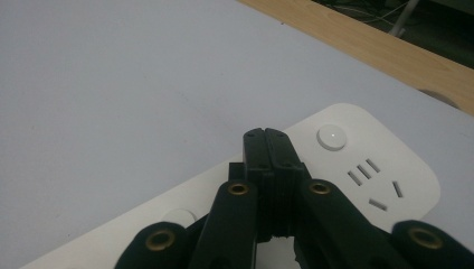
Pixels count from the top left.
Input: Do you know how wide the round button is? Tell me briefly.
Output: 0.6 inches
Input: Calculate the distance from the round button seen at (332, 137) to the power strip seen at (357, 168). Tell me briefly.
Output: 0.7 inches
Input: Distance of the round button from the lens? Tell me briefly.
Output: The camera is 4.8 inches from the round button.
